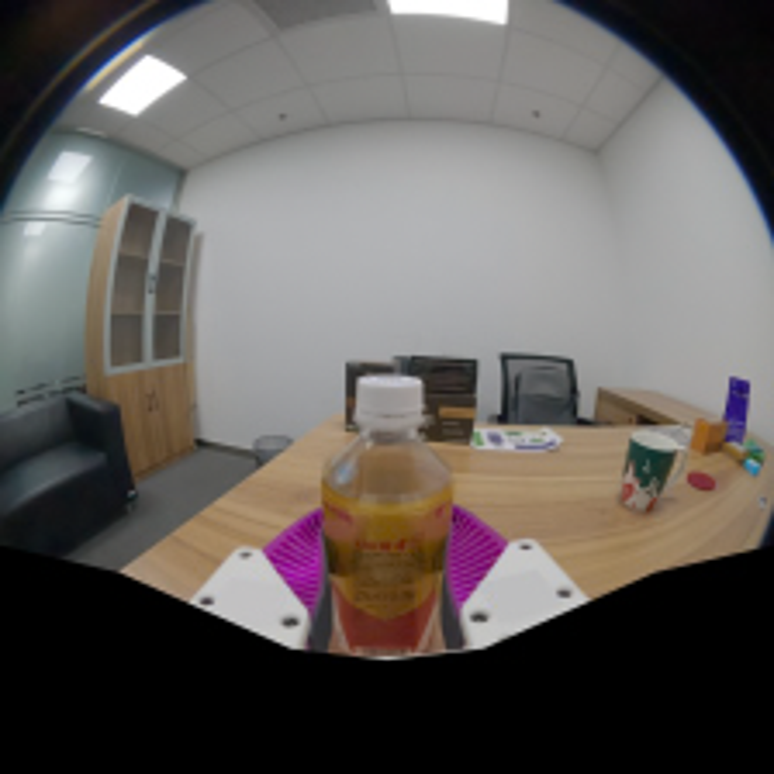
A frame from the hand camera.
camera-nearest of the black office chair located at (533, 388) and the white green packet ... The white green packet.
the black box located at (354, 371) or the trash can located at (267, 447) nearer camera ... The black box.
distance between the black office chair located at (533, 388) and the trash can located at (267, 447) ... 152.3 centimetres.
